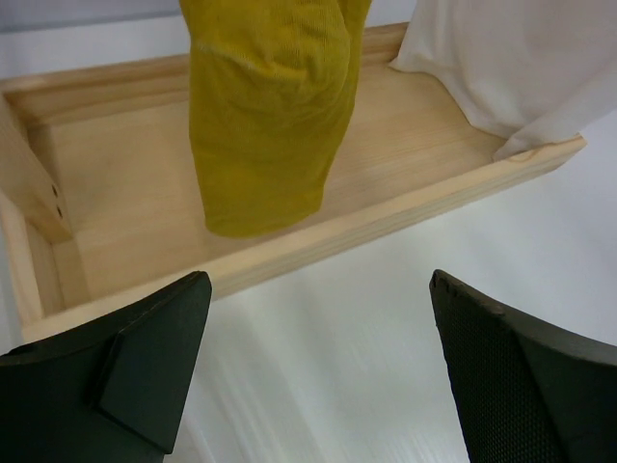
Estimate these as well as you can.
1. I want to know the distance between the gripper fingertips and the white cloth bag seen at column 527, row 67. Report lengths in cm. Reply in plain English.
Straight-line range from the fingertips to the white cloth bag seen at column 527, row 67: 40.5 centimetres.
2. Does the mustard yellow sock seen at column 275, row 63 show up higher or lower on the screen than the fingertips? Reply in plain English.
The mustard yellow sock seen at column 275, row 63 is higher in the image.
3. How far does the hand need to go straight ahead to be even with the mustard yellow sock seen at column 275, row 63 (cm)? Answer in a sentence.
The approach-axis offset between the TCP and the mustard yellow sock seen at column 275, row 63 is 6.7 centimetres.
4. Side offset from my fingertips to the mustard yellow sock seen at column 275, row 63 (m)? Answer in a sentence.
Compared with the fingertips, the mustard yellow sock seen at column 275, row 63 sits off to the side by 0.017 metres to the left.
